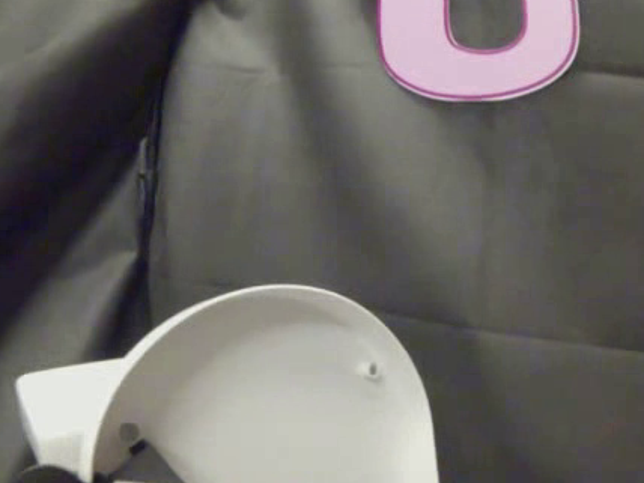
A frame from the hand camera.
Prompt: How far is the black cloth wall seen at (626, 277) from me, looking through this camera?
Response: around 45.1 cm

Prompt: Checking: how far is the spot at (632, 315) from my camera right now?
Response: around 44.6 cm

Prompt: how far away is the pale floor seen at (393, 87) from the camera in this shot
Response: pale floor not visible

